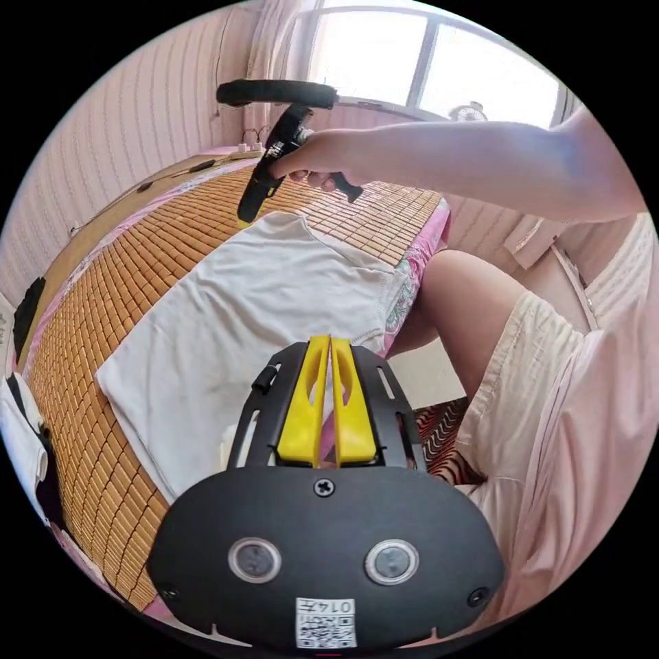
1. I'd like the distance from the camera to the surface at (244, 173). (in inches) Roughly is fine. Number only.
22
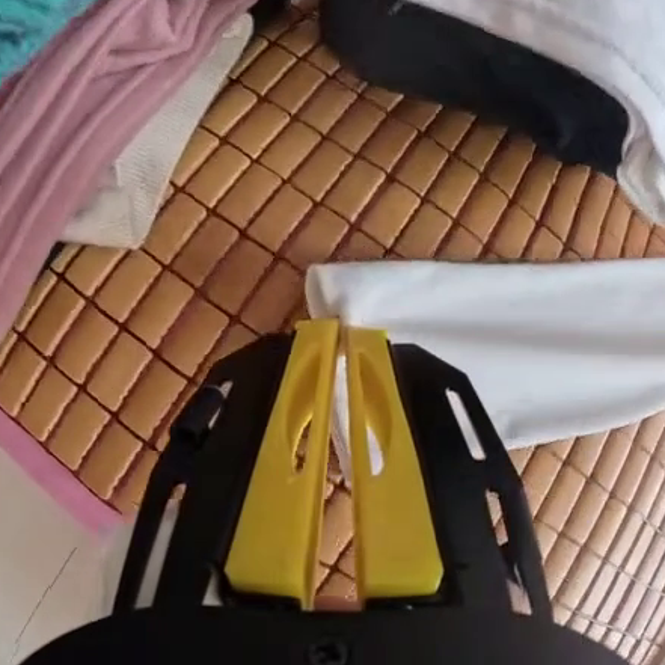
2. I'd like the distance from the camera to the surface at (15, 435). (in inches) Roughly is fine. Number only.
8
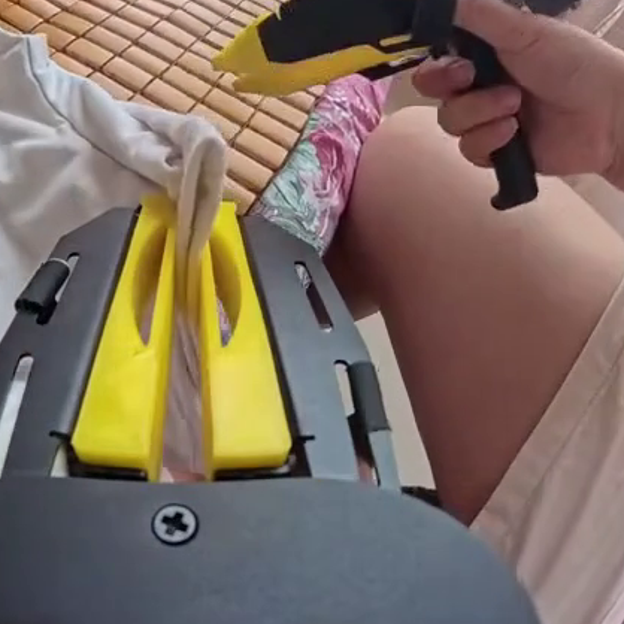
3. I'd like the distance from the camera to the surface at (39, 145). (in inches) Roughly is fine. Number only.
7
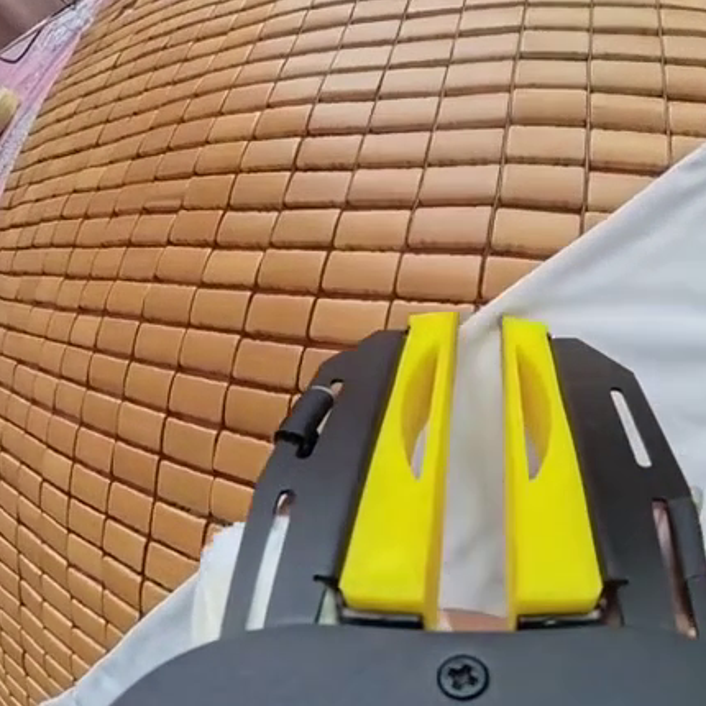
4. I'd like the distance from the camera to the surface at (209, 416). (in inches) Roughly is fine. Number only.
10
